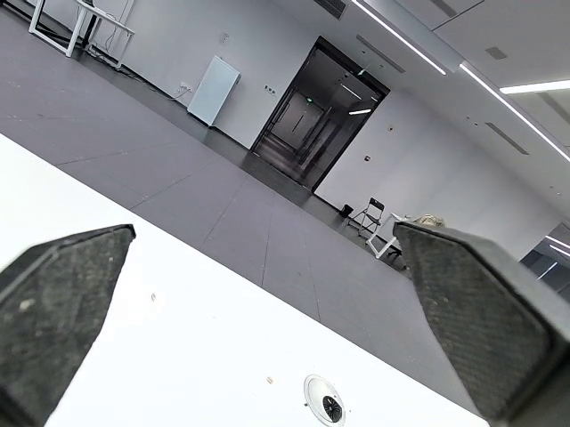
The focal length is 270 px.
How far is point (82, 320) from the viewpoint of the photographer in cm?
7.3

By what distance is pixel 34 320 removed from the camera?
0.056 m

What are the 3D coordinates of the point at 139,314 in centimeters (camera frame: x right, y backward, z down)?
(-13.9, -26.7, 9.0)

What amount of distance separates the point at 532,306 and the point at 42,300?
97 mm

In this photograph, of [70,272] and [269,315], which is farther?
[269,315]

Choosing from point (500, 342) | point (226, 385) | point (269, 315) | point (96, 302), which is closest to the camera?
point (500, 342)

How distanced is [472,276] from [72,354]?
100 millimetres

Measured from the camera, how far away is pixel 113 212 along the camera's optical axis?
36.9cm

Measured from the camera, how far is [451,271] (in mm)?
68

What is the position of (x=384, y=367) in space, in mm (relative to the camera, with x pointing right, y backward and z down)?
(178, -462, 248)

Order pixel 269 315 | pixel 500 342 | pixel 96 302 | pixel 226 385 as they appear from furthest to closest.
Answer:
pixel 269 315 > pixel 226 385 > pixel 96 302 > pixel 500 342

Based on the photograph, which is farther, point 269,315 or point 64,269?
point 269,315

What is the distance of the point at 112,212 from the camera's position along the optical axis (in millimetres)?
367

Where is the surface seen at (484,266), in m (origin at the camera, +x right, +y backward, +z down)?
(0.044, -0.058, 0.009)

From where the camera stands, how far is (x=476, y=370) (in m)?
0.061

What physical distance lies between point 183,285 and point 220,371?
0.372 ft

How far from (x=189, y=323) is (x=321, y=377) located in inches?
7.24

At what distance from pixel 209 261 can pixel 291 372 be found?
18.8 cm

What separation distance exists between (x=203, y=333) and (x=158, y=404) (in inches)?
3.35

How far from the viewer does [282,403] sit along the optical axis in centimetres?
28.3

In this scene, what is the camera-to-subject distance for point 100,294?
80 mm

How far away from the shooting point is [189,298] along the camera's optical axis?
0.322 m

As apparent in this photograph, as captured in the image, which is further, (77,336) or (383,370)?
(383,370)
